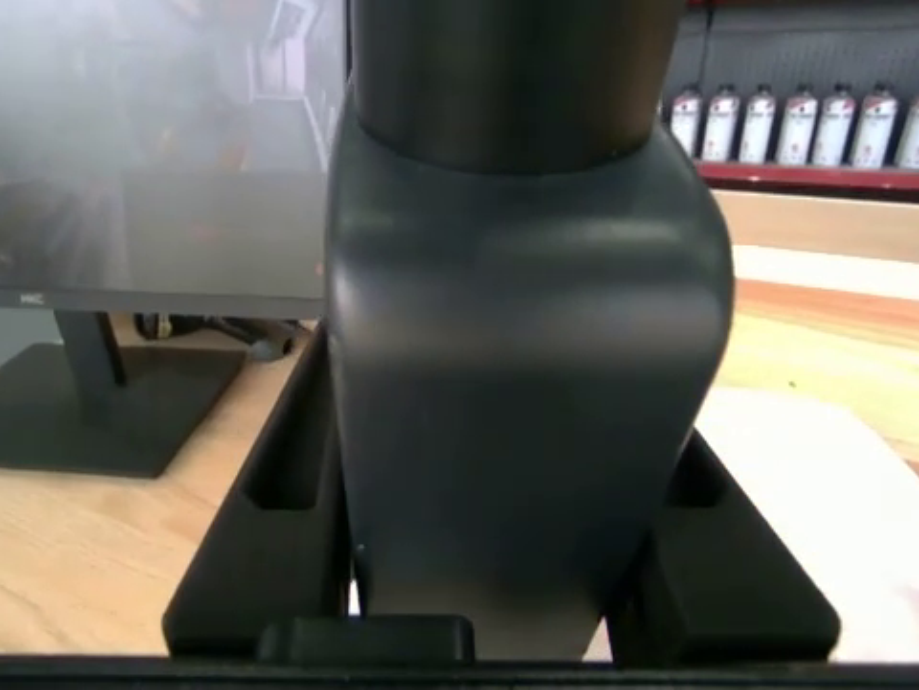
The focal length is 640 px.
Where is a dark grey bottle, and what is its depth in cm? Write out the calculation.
Location: (529, 250)
Edge pixels: (330, 329), (728, 329)
Apparent size = 728 - 330 = 398 px
Actual size ≈ 3.5 cm
Distance from the camera = focal length · actual size / apparent size = 640 · 3.5 / 398 = 5.6 cm
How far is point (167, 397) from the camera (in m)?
0.553
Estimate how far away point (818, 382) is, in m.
0.462
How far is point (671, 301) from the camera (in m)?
0.054
